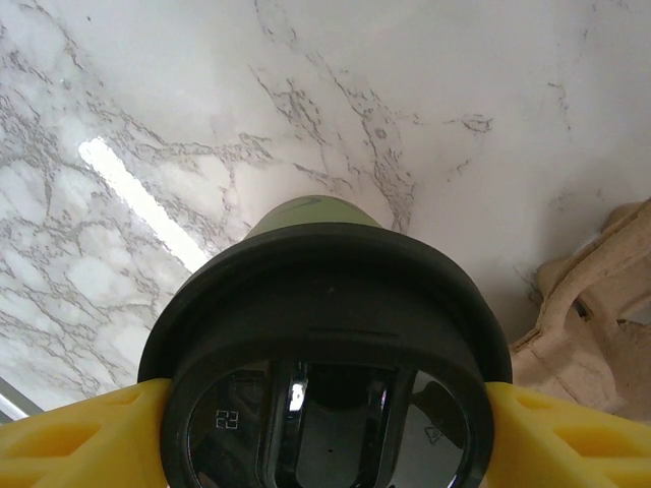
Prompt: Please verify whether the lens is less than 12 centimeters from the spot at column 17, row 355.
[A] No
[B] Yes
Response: A

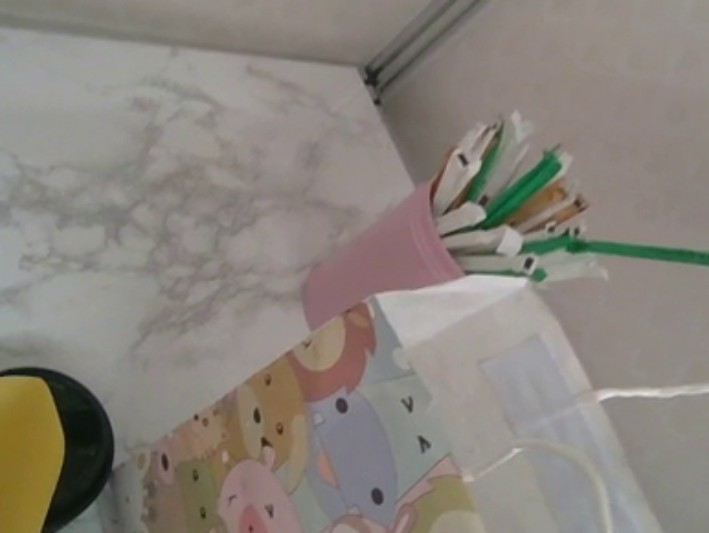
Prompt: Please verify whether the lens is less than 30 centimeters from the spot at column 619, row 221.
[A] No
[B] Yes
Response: A

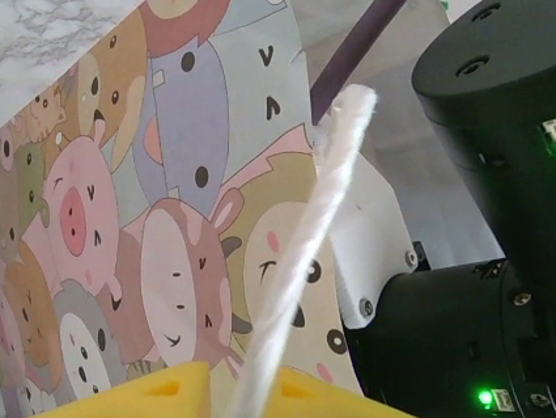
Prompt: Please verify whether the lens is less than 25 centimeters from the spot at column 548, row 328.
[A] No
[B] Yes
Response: B

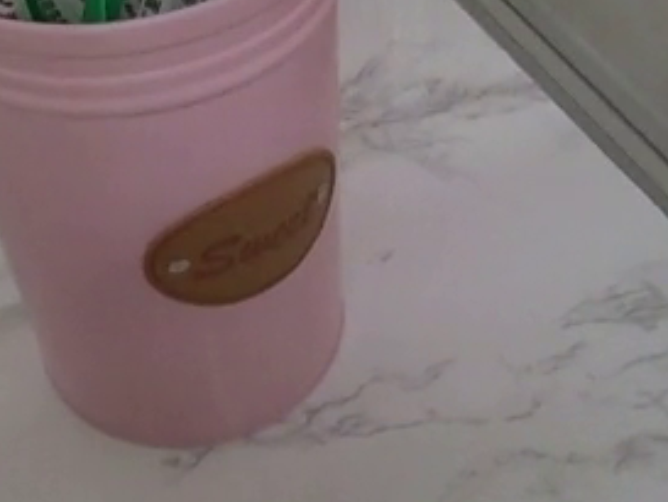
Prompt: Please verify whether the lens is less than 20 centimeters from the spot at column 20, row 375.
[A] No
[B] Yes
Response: A

